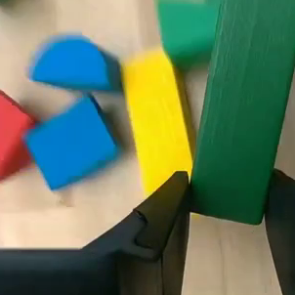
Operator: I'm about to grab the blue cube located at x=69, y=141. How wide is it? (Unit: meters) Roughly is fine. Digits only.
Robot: 0.04
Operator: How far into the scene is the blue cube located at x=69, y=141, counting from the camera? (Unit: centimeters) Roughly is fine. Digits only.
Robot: 14
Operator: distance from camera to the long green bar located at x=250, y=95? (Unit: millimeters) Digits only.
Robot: 91
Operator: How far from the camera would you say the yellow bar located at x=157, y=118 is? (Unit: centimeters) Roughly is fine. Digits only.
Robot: 14
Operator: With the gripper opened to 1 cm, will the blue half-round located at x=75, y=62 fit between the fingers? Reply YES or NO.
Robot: NO.
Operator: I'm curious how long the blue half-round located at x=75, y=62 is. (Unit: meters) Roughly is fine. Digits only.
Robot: 0.04
